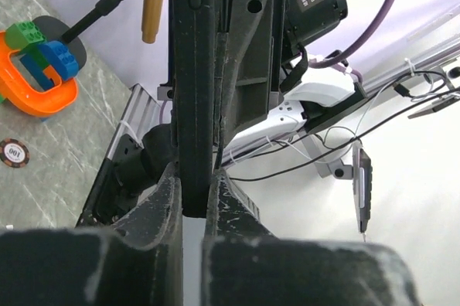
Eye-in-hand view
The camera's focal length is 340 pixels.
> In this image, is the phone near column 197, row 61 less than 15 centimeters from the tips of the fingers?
yes
